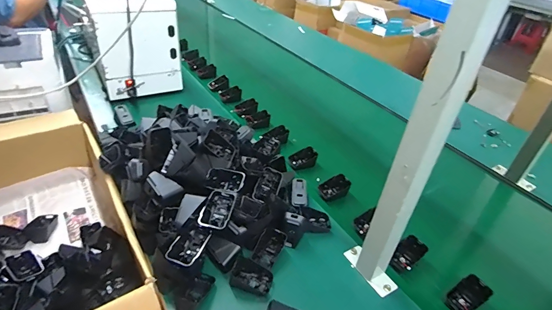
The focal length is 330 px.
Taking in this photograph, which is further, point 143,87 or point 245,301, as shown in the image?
point 143,87

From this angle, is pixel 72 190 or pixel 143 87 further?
pixel 143 87

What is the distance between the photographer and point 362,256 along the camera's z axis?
56.6 cm

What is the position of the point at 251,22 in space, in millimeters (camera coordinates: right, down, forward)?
(-148, -814, 2019)

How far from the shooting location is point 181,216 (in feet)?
1.76

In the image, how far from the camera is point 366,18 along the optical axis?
244.1 centimetres

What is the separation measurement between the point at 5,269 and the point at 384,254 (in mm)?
665

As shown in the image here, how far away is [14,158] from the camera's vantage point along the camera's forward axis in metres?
0.76

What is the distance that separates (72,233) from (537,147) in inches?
42.46

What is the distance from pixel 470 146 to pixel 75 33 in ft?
5.10

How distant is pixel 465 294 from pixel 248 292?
1.211ft

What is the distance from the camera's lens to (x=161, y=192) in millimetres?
573

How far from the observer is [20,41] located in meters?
0.94

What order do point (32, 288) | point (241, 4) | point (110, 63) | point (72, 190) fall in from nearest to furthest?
point (32, 288) < point (72, 190) < point (110, 63) < point (241, 4)

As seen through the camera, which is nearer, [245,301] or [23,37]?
[245,301]

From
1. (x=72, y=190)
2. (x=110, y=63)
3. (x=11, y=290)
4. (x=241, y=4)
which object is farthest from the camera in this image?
(x=241, y=4)

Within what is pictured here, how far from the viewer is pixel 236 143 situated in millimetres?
727

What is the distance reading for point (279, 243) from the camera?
24.23 inches

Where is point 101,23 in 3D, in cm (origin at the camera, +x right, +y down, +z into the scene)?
(-45.8, -34.7, 88.3)

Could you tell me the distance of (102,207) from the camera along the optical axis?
81.0 cm

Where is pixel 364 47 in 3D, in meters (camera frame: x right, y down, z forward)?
(0.651, -0.792, 2.398)

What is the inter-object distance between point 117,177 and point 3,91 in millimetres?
480

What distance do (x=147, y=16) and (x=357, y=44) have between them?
184.6 centimetres
